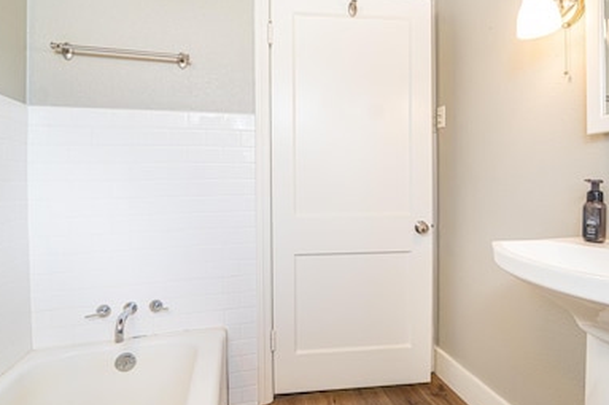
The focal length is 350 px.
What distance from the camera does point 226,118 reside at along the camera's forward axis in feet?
5.55

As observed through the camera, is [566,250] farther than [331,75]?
No

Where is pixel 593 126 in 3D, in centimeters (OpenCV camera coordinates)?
(88, -23, 93)

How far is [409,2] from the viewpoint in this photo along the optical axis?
65.7 inches

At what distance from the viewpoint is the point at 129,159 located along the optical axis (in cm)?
166

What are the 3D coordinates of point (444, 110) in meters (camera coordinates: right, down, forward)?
(0.76, -0.50, 1.78)

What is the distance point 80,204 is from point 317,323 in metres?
1.17

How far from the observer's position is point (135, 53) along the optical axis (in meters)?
1.62

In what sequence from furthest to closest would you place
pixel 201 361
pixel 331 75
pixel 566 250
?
1. pixel 331 75
2. pixel 201 361
3. pixel 566 250

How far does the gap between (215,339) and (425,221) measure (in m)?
1.10

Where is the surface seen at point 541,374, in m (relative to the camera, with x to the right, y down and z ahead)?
(0.87, 0.62, 1.21)

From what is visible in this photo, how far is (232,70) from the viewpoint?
1691 mm

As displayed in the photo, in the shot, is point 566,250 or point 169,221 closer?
point 566,250

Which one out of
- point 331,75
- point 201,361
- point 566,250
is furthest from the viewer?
point 331,75

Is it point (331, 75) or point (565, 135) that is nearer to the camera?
point (565, 135)

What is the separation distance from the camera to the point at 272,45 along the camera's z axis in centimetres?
167

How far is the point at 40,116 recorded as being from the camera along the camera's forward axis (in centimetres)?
162

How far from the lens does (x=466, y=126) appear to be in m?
1.58

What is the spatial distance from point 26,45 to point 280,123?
3.47 feet

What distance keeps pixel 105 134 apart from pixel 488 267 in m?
1.75

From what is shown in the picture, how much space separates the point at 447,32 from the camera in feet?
5.66

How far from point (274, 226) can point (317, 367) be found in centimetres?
73

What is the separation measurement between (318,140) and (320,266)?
0.61 m
